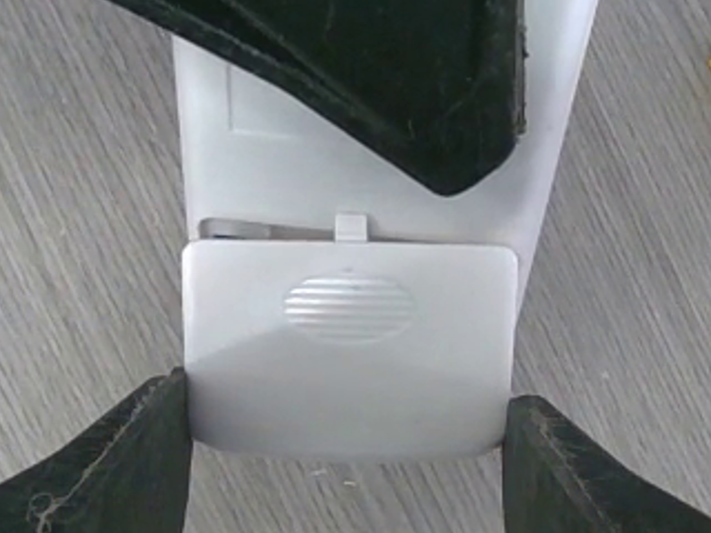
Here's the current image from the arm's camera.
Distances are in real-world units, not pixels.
Input: How much is the distance from the spot at pixel column 207, row 18 to the spot at pixel column 16, row 205? Tell me briefly.
Output: Somewhere around 17.3 centimeters.
Input: Give the depth of the spot at pixel column 16, row 205 relative to the camera. Tell me briefly.
Output: Close to 26.1 centimeters.
Input: How far off is the spot at pixel column 54, row 489 from whoever took this picture? Tell me briefly.
Output: Depth: 9.8 centimeters.
Input: Which one is more in the foreground, the spot at pixel column 207, row 18 or the spot at pixel column 601, row 49? Answer in a sentence.
Output: The spot at pixel column 207, row 18 is closer.
Input: Is the camera more than 30 centimeters away from the spot at pixel column 267, row 383? (yes/no)
Output: no
